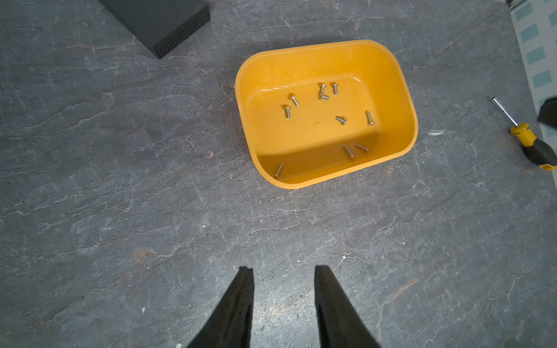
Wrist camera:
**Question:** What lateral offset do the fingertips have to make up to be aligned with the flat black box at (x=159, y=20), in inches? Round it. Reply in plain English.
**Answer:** The arm's lateral step to align the jaws with the flat black box is 6 inches to the left.

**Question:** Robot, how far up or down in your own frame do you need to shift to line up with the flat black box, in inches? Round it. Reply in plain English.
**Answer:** The vertical component of the flat black box's offset from the gripper axis, in the wrist image, is 5 inches up.

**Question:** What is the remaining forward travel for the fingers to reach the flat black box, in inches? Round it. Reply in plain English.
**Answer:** Counting only the direction the gripper points, the flat black box is ahead of the jaw tips by 10 inches.

